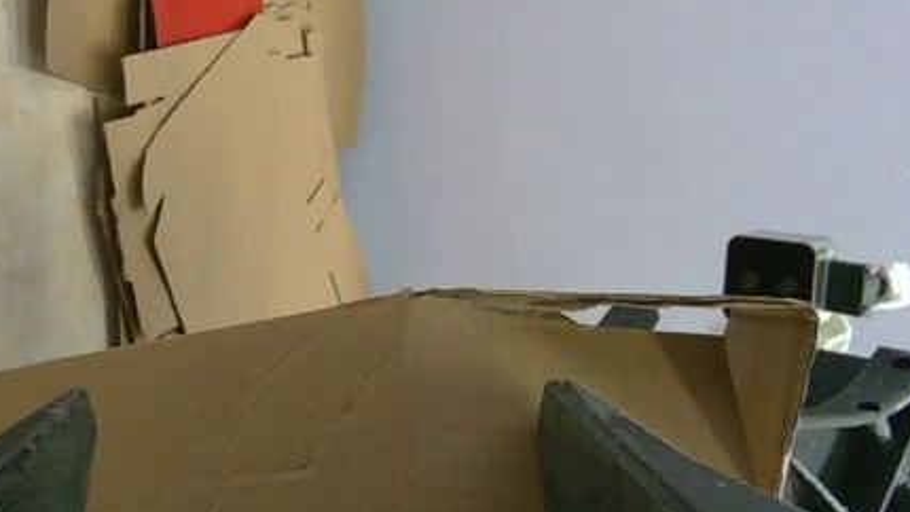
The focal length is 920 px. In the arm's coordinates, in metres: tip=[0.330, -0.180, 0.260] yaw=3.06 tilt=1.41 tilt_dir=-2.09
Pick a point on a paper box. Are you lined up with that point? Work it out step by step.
Paper box: at (316, 496)
Going straight down, the gripper lands at: (321, 402)
Error right in the image ≈ -0.004 m
Error up in the image ≈ -0.014 m
Image right, in the arm's axes = (cos(yaw), sin(yaw)) = (cos(3.06), sin(3.06)) = (-0.997, 0.082)
Image up, in the arm's axes = (-sin(yaw), cos(yaw)) = (-0.082, -0.997)
Move = error right · image right + error up · image up = -0.004 · (-0.997, 0.082) + (-0.014) · (-0.082, -0.997) = (0.005, 0.014) m
Goal = tip + move = (0.330, -0.180) + (0.005, 0.014) = (0.335, -0.166) m
Distance to move = √(0.005² + 0.014²) = 0.015 m
Lined up (within 0.02 m)? 0.015 < 0.02, so yes
